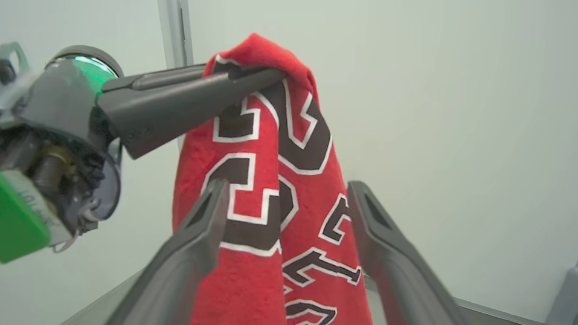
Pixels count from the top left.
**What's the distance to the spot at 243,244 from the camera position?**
Around 12.1 centimetres.

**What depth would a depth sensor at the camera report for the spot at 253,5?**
Around 67.5 centimetres.

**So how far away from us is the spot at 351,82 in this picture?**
Around 63.5 centimetres.

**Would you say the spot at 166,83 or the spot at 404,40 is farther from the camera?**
The spot at 404,40.

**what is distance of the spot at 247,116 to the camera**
Around 13.5 centimetres.

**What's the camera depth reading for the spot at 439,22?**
Around 53.4 centimetres.

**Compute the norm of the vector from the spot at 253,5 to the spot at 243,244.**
Around 68.2 centimetres.

